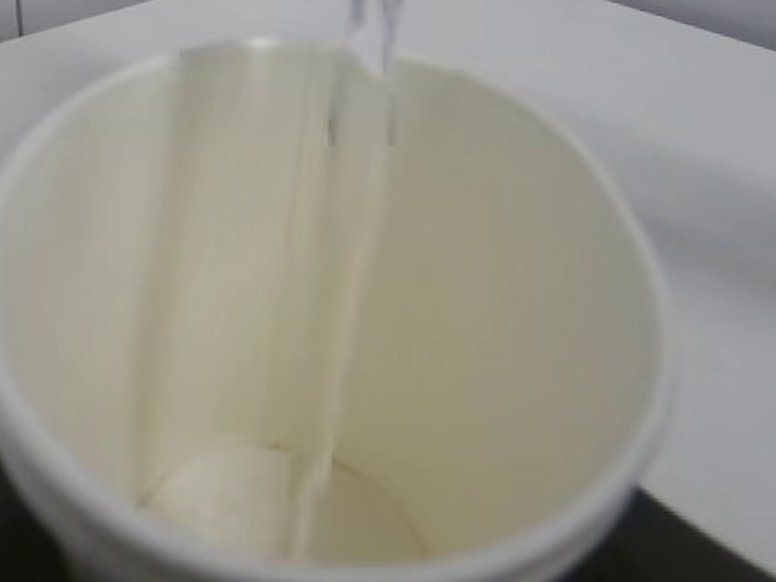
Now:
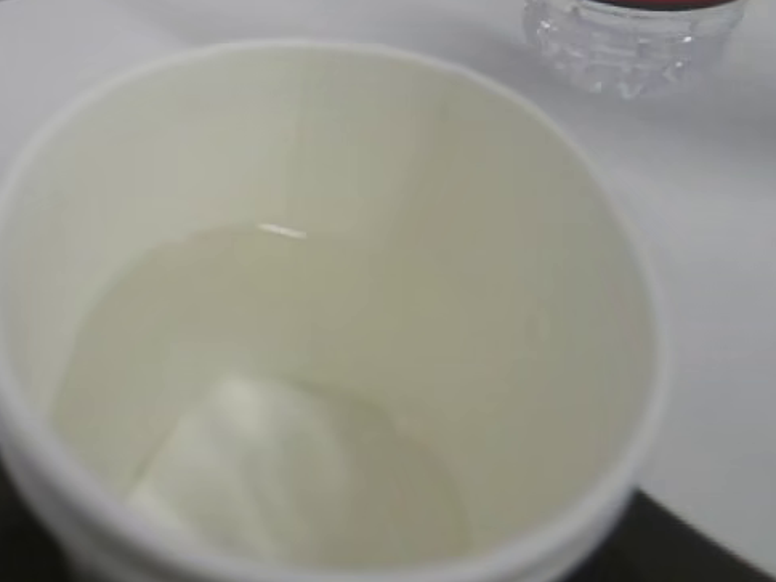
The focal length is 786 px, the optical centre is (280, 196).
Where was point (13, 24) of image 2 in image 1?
out of view
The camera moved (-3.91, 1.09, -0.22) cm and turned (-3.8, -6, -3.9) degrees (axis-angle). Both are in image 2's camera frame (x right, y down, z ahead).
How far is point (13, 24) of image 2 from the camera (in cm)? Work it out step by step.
In image 1: out of view, so can't triangulate
Depth by eye ~ 33.9 cm
